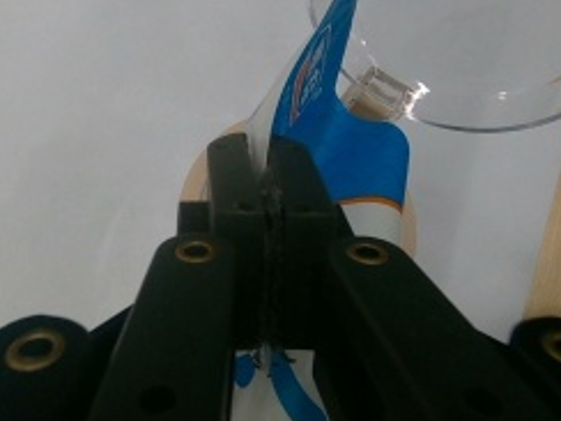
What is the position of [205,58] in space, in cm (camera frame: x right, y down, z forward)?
(-4.2, -8.4, 26.9)

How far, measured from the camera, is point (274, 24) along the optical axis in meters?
0.280

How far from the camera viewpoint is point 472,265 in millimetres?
277

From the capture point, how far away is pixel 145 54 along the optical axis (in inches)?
10.39

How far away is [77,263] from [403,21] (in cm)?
22.5

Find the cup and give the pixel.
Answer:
[488,21]

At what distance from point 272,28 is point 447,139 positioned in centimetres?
11.5

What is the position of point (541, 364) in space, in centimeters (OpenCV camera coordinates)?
(3.2, 1.9, 6.6)

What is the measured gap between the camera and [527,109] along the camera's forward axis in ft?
0.469

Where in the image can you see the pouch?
(320,95)

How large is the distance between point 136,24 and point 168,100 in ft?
0.160

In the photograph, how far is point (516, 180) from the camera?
29.1 centimetres

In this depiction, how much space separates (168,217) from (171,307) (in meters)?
0.190

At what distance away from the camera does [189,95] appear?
264 millimetres

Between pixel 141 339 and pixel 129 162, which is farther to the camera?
pixel 129 162

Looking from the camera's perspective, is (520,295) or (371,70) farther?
(520,295)

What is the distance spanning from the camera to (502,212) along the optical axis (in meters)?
0.286

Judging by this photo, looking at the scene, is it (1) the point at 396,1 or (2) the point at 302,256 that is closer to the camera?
(2) the point at 302,256

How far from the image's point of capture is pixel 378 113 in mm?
172
